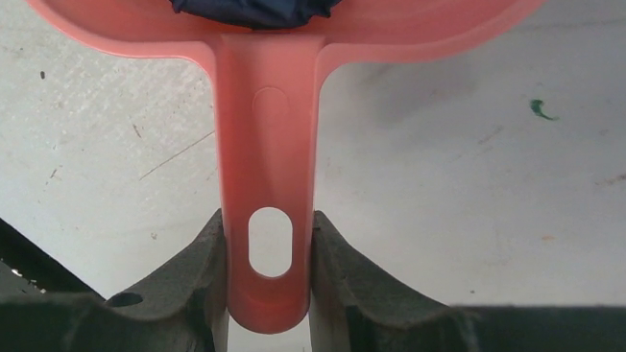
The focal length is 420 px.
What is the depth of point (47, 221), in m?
0.227
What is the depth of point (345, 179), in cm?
17.9
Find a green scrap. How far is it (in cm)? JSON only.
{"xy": [537, 103], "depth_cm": 14.7}
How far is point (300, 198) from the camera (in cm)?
10.9
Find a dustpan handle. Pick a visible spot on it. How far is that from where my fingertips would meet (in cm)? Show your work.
Where the fingertips would meet: at (271, 218), depth: about 14.9 cm
Dustpan handle: at (265, 93), depth: about 9.9 cm
Forward = object depth - fingertip depth = 9.9 - 14.9 = -5.0 cm
Right of the fingertips: about -0.1 cm
Down from the fingertips: about -3.5 cm
Distance = sqrt(forward^2 + right^2 + down^2) = sqrt((-5.0)^2 + (-0.1)^2 + (-3.5)^2) = 6.1 cm
